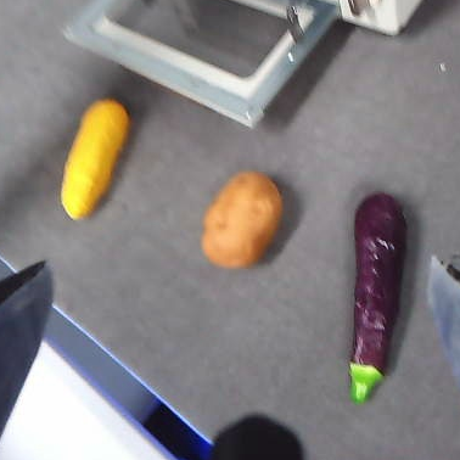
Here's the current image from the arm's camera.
### Is the eggplant small enough across to fit a 7 centimeters opening?
A) No
B) Yes
B)

### Measure the eggplant for me, longest side.
A) 36.3 centimeters
B) 10.2 centimeters
C) 23.8 centimeters
D) 15.6 centimeters
D)

### Let me know the depth of the eggplant.
A) 62.5 centimeters
B) 43.7 centimeters
B)

